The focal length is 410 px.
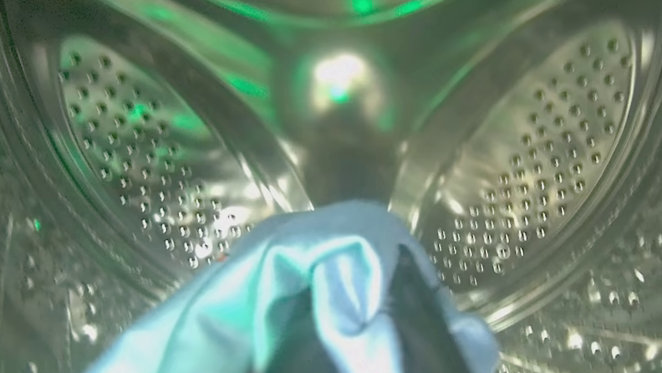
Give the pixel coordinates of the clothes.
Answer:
[221,341]

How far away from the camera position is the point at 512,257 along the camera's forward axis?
1.065 feet

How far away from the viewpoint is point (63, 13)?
0.30 metres

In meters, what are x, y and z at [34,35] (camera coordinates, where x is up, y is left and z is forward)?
(0.102, 0.199, 0.301)

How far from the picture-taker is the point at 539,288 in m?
0.32

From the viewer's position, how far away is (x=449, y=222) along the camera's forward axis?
32.5cm

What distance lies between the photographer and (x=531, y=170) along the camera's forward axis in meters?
0.31

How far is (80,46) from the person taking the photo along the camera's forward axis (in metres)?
0.31

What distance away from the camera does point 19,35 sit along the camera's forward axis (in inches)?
11.70

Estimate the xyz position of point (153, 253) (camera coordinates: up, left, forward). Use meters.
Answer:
(-0.057, 0.147, 0.358)

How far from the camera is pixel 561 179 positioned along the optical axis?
304 mm
